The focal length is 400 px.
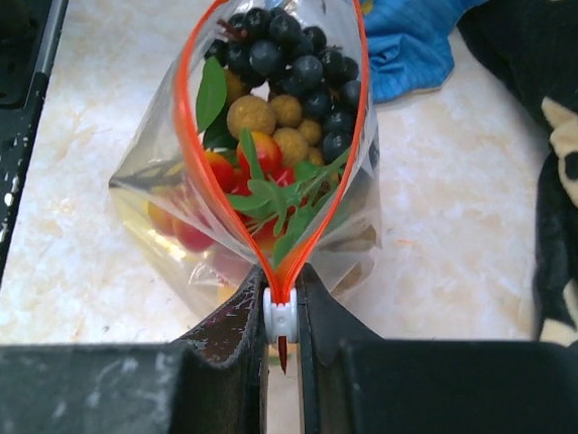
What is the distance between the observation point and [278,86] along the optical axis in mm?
225

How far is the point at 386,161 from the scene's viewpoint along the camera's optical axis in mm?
415

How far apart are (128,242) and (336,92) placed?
22.6cm

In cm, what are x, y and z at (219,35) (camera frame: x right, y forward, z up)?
(-3.9, 22.2, 10.2)

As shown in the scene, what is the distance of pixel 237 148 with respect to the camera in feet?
0.674

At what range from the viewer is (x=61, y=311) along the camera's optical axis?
318mm

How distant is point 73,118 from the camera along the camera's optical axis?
0.392m

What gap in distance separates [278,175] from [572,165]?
0.314 m

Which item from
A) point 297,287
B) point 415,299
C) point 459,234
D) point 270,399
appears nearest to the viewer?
point 297,287

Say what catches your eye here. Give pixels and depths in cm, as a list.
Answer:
- white slider (281, 317): 10.8 cm
- food (277, 122): 22.3 cm

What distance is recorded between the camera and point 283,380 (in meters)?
0.317

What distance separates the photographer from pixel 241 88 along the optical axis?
224mm

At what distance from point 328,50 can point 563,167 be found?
11.65 inches

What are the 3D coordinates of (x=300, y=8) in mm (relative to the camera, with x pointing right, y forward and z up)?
(7, 230, 122)

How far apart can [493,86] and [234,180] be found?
0.423 metres

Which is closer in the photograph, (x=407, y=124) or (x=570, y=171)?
(x=570, y=171)

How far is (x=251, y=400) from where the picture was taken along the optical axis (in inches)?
2.96

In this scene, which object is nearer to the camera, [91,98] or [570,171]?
[570,171]
